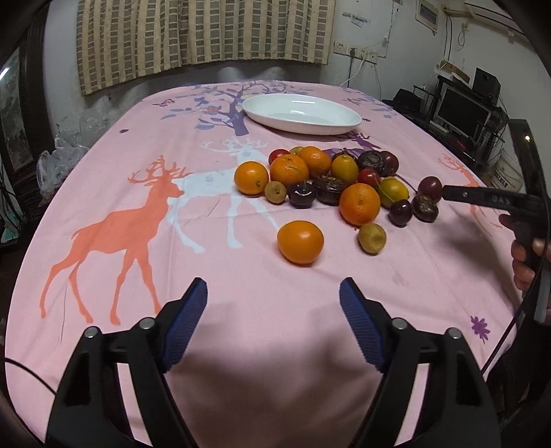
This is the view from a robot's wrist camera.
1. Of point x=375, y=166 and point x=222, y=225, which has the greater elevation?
point x=375, y=166
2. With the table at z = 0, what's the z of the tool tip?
approx. 0.029m
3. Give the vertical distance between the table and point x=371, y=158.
approx. 0.024m
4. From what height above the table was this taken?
approx. 0.149m
